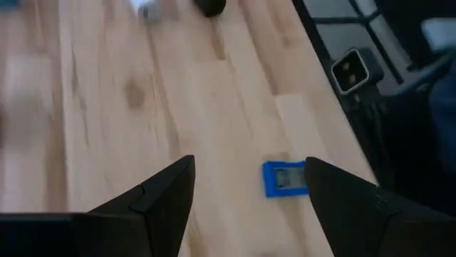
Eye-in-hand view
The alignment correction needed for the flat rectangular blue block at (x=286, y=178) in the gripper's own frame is 45 mm to the right and 67 mm down.
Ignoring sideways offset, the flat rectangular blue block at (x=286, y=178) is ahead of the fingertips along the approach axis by 103 mm.
